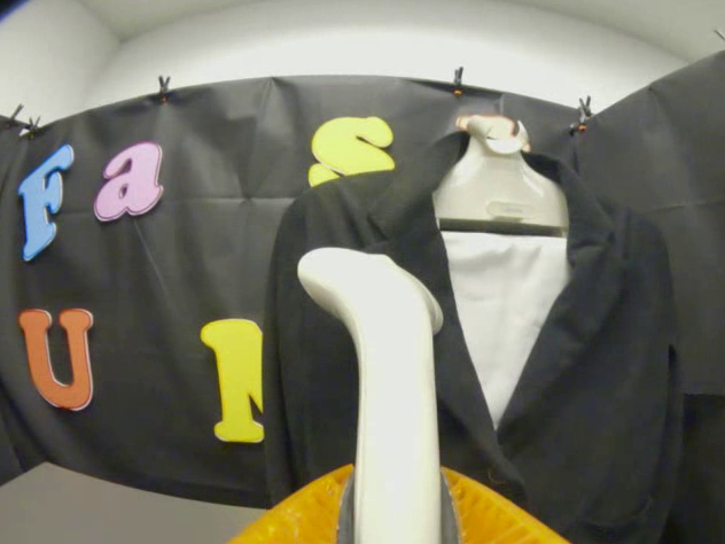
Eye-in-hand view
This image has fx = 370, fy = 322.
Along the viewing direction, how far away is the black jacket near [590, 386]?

26.1 centimetres.

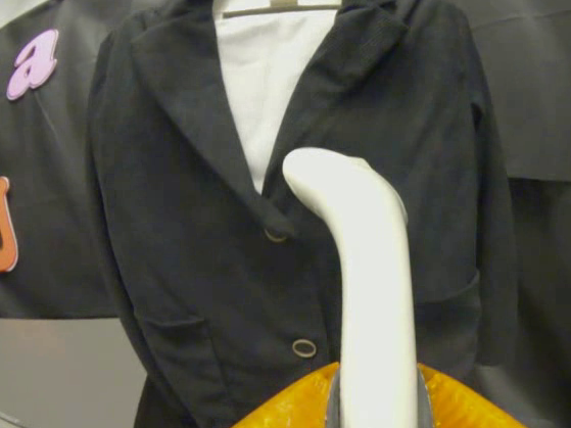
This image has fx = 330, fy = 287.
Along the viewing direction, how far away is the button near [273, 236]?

26.9 centimetres.

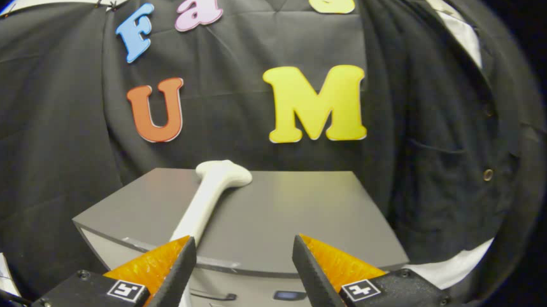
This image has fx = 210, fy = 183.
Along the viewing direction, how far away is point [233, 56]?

63.6 centimetres.

